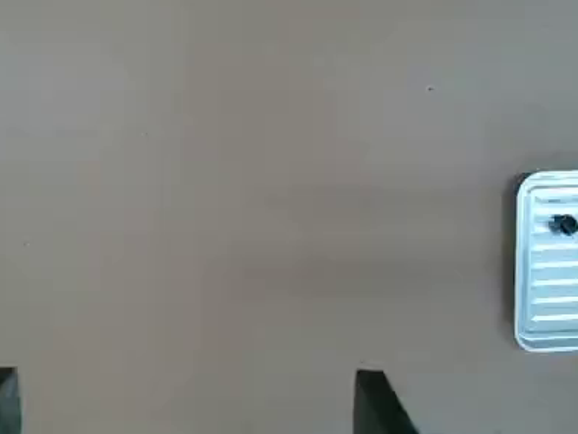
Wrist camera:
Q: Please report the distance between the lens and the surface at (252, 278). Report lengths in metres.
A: 0.614 metres.
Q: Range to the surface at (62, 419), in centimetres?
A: 59.9 centimetres.
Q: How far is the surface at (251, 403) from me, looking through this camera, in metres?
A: 0.632 metres.
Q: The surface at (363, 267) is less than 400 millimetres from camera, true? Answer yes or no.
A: No.
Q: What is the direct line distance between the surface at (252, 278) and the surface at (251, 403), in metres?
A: 0.140 metres.
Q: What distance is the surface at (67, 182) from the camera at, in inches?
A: 22.4 inches.
